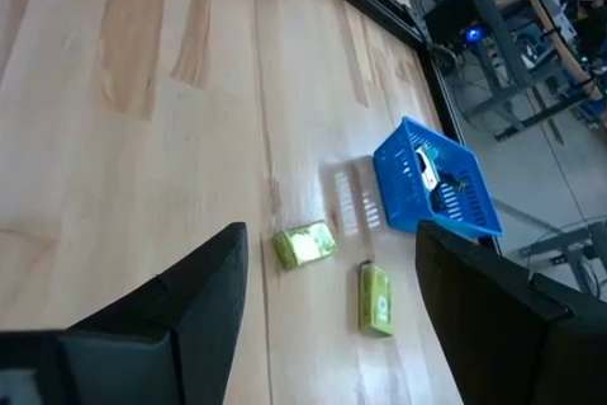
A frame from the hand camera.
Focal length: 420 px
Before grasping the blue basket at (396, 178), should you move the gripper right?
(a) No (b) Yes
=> (b) Yes
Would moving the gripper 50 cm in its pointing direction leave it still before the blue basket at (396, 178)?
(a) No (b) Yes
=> (a) No
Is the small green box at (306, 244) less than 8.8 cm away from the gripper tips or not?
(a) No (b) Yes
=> (a) No
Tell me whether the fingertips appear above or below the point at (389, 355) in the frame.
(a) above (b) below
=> (a) above
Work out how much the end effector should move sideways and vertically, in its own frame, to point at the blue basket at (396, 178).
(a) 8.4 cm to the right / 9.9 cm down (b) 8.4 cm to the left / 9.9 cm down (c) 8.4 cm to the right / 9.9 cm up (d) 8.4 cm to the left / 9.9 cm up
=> (a) 8.4 cm to the right / 9.9 cm down
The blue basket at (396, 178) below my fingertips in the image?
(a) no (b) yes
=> (a) no
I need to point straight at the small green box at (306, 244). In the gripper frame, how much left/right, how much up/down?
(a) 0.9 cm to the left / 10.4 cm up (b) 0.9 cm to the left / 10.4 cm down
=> (b) 0.9 cm to the left / 10.4 cm down
